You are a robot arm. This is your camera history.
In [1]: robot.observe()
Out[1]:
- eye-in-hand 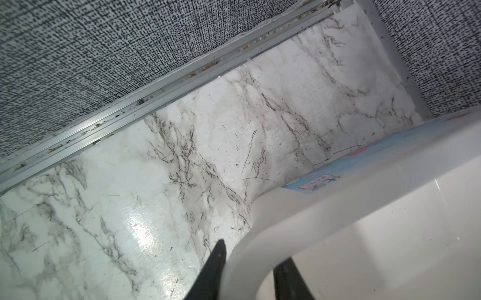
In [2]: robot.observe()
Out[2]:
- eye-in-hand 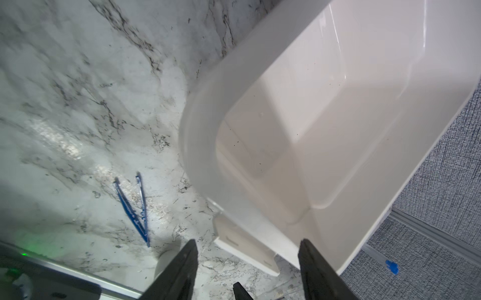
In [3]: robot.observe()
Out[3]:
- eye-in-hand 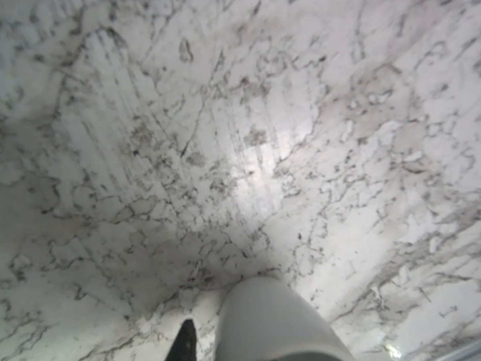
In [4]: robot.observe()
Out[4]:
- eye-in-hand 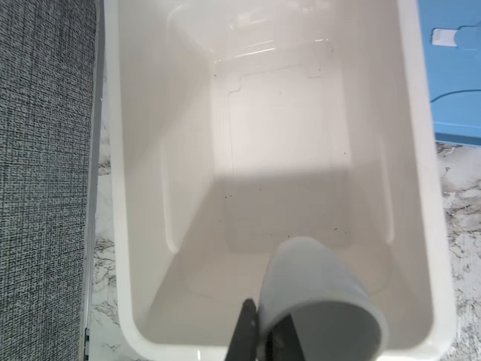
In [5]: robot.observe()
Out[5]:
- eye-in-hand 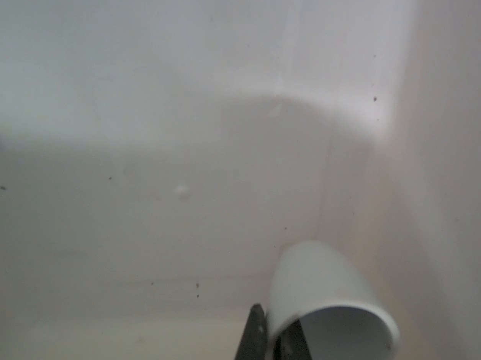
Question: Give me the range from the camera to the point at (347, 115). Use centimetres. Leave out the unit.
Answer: 11.2

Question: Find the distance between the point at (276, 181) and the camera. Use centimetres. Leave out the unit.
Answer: 12.4

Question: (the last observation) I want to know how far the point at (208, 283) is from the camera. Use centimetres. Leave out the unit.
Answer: 14.9

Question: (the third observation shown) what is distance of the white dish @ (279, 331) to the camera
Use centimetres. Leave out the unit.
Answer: 7.6

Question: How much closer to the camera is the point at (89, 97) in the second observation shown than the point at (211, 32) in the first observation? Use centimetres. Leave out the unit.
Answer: 9.0

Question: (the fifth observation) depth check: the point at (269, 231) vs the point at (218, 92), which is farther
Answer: point at (269, 231)

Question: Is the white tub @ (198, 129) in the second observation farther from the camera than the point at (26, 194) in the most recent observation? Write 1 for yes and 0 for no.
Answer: 0

